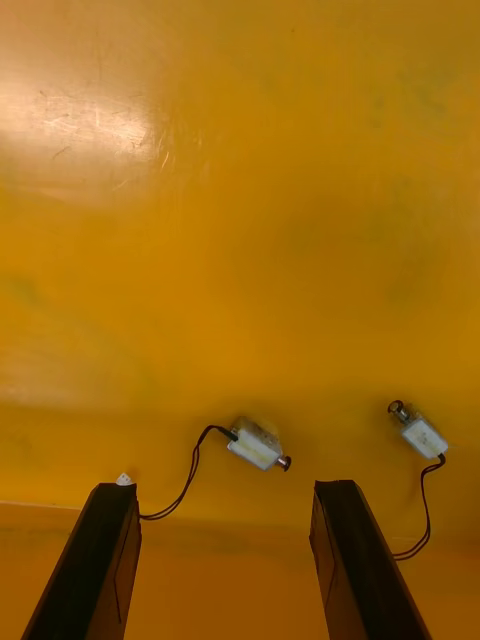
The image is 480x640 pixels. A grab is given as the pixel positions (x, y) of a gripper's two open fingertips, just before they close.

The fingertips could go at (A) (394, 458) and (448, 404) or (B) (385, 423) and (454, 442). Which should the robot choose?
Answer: A

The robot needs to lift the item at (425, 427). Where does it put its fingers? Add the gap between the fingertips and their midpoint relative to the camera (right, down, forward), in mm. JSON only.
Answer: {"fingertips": [[388, 457], [452, 408]], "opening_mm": 33, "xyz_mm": [79, 51, 163]}

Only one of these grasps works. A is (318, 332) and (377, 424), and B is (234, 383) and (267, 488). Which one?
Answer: B

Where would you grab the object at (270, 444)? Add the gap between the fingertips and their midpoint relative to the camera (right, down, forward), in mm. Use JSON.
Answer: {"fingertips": [[219, 463], [272, 404]], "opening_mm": 35, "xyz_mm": [6, 51, 160]}

